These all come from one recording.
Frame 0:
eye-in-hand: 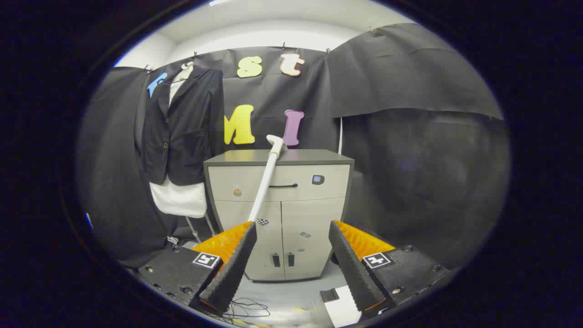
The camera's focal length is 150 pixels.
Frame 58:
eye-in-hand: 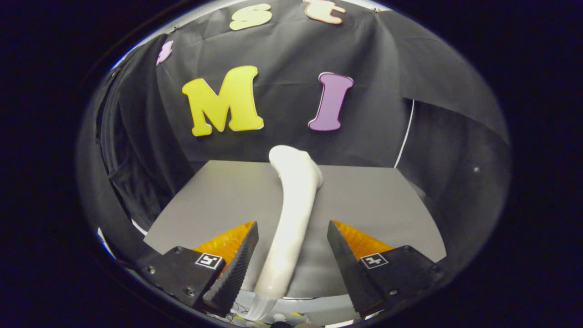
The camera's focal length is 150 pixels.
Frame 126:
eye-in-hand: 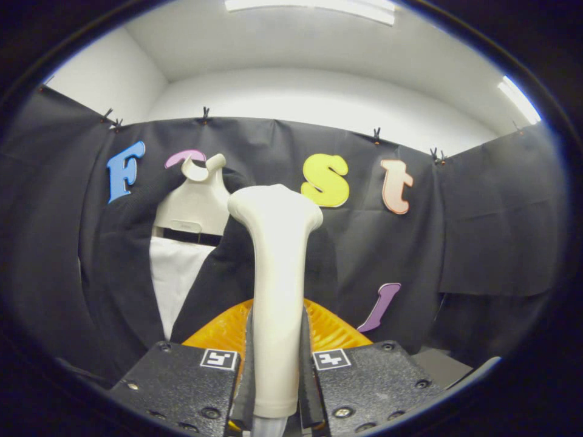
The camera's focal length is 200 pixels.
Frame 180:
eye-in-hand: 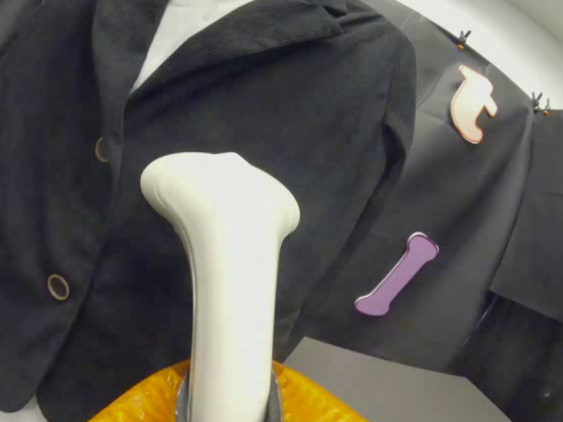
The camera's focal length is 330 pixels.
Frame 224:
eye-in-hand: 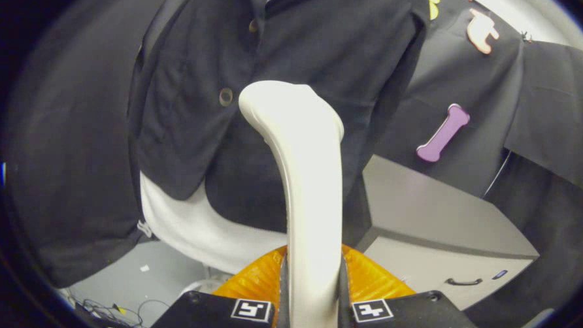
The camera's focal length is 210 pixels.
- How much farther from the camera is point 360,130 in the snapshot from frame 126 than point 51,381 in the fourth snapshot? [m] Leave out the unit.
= 0.678
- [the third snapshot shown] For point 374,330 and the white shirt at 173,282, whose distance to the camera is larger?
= point 374,330
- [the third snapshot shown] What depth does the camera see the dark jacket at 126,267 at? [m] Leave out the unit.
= 0.185
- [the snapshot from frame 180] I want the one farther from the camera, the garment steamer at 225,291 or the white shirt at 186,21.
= white shirt
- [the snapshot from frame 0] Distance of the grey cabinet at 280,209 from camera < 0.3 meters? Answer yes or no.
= no
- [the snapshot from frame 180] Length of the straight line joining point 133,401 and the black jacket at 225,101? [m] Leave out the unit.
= 0.225
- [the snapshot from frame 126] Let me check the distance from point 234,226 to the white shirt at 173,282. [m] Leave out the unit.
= 0.117
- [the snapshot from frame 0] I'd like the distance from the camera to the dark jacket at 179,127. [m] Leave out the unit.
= 0.449
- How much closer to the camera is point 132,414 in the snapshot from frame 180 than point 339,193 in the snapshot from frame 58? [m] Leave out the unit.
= 0.199
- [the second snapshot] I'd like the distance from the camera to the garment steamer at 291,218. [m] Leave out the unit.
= 0.167
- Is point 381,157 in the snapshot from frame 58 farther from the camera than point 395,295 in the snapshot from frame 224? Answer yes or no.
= yes
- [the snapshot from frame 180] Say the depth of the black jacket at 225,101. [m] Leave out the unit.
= 0.231
